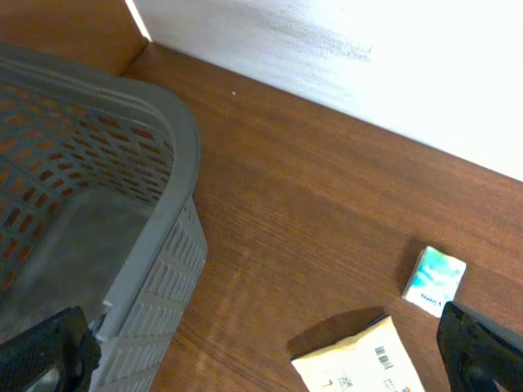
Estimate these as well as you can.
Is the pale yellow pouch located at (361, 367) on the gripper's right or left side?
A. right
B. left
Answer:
A
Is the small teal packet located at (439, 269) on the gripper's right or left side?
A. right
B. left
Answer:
A
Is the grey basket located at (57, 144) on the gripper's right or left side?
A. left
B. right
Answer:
A
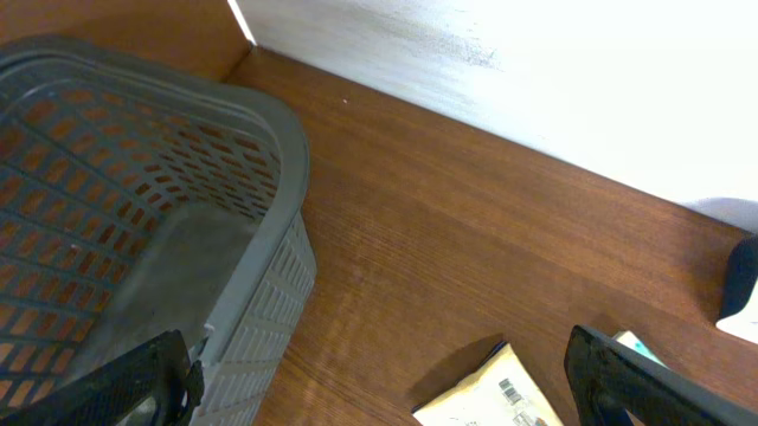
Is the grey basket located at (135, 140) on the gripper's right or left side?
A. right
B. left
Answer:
B
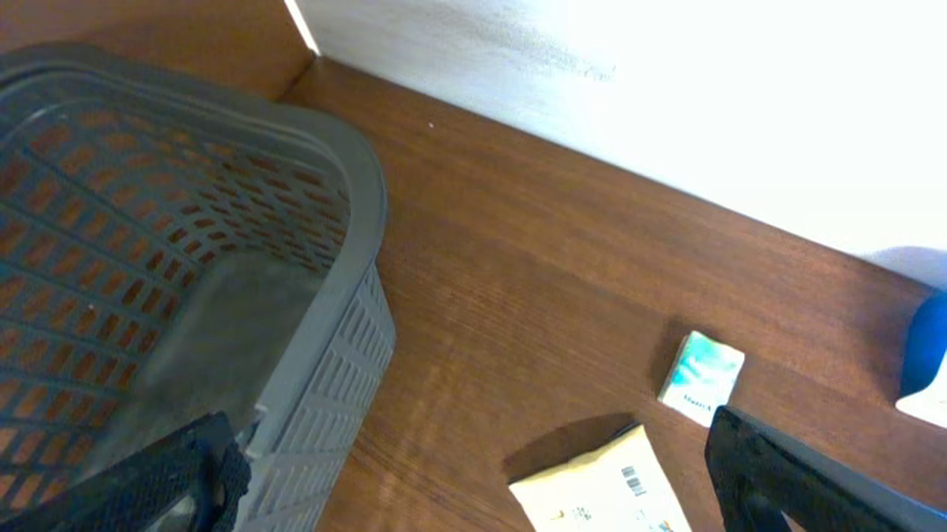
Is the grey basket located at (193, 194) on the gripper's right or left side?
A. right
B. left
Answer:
B
